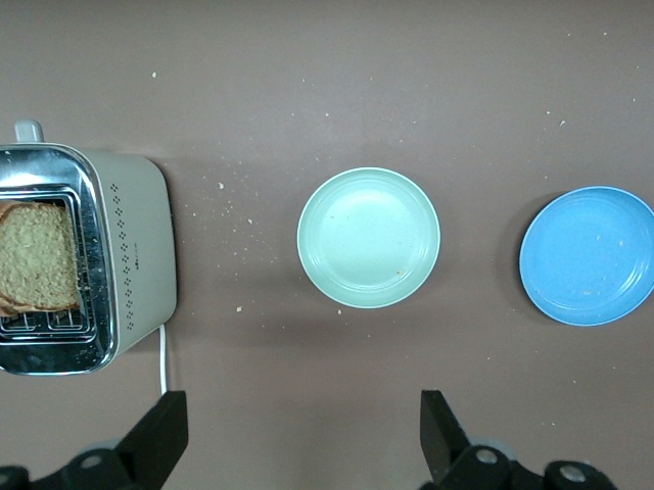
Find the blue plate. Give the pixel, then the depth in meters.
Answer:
(587,254), 0.563 meters

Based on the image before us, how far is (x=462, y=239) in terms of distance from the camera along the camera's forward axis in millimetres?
571

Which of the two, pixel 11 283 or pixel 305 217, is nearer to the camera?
pixel 11 283

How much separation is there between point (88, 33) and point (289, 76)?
28.5 cm

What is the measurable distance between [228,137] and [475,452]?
0.533 metres

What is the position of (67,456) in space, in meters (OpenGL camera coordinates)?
(-0.430, -0.340, -0.643)

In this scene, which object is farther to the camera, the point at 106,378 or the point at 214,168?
the point at 106,378

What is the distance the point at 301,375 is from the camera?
0.609 metres

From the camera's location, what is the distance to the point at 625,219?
1.807 feet

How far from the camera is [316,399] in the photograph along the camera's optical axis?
2.015 feet

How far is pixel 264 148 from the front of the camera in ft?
1.837

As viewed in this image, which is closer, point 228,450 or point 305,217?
point 305,217

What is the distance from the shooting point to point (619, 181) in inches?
21.71

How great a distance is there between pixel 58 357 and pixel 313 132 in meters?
0.411

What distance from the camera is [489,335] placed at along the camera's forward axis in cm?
59.1

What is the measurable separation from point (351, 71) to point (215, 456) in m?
0.625

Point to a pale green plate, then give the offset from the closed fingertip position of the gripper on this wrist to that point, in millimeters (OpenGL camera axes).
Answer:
(368, 237), offset (65, 80, -405)

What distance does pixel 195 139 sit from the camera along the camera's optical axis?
561 mm

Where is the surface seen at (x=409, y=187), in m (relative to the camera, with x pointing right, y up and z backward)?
(0.108, 0.085, -0.541)
